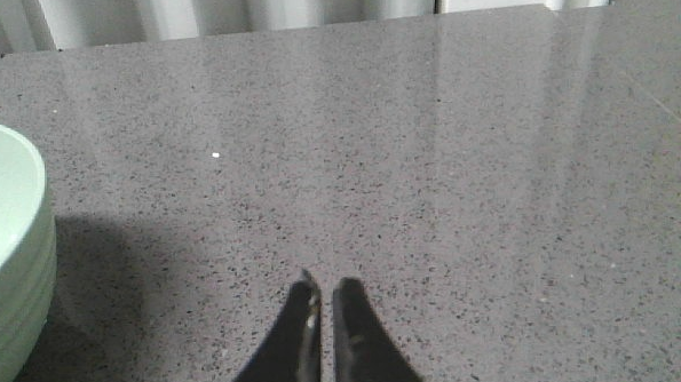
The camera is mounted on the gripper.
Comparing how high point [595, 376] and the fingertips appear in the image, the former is lower.
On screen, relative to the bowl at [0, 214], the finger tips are lower.
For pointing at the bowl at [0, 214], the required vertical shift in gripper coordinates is down.
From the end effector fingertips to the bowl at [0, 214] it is 25.2 centimetres.
